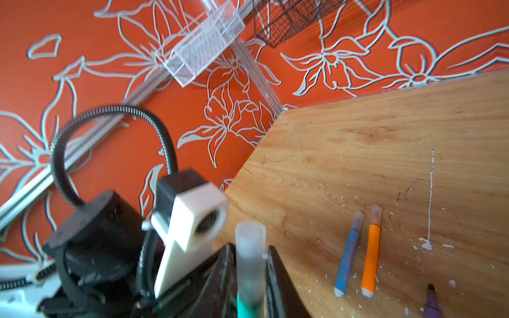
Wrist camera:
Quick one: lateral offset from the jaws to the blue pen at (347,261)? Tell me briefly.
Answer: Should be 162 millimeters to the right.
Along the gripper's axis, how far is the blue pen at (347,261) ahead of the jaws? Tell me briefly.
Answer: 121 millimeters ahead.
